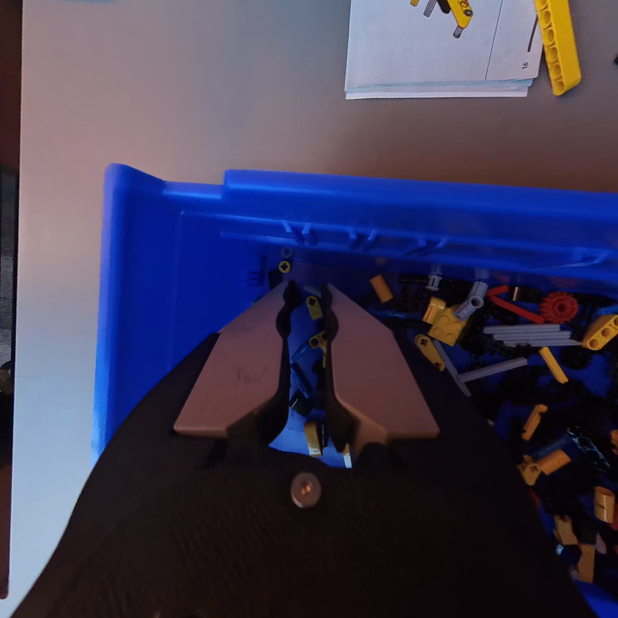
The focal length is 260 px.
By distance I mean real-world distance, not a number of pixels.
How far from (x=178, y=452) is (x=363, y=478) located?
4.2 cm

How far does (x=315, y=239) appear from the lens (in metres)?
0.108

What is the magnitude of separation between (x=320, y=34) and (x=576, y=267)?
18.6 cm

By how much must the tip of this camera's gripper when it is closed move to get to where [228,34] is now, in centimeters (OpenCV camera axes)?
(-5.1, -15.8, 1.1)

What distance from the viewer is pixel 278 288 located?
12.3cm

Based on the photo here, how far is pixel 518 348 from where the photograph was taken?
14.9cm

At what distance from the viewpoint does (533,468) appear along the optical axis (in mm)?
153

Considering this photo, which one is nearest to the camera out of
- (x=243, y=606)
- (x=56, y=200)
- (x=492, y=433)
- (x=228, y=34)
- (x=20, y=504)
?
(x=243, y=606)

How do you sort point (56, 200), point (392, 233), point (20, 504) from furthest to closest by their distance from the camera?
point (20, 504)
point (56, 200)
point (392, 233)

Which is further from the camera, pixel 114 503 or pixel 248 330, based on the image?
pixel 248 330

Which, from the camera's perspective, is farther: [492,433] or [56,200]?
[56,200]

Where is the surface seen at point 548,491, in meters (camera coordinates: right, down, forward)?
(0.143, 0.109, 0.155)

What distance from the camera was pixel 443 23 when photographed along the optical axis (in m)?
0.138

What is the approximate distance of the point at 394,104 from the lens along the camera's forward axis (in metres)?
0.154

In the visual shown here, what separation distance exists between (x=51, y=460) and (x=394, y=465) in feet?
0.949

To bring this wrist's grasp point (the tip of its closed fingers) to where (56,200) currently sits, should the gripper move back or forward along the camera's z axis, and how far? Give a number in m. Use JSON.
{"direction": "forward", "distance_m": 0.038}

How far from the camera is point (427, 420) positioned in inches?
2.62

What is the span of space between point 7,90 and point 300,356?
28.7cm

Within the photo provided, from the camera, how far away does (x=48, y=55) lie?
0.594ft

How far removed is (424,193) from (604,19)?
0.633 feet

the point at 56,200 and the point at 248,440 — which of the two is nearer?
the point at 248,440

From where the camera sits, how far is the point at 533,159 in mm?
147

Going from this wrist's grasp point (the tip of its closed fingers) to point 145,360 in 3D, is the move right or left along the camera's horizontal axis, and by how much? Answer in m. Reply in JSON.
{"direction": "left", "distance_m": 0.057}

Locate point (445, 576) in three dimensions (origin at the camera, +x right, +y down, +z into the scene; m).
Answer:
(0.021, 0.041, 0.040)

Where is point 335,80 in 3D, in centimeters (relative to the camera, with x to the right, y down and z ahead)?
(1.6, -13.9, 15.7)

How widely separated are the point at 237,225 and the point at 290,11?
157 millimetres

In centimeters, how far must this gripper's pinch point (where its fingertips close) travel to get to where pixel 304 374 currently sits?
6.3
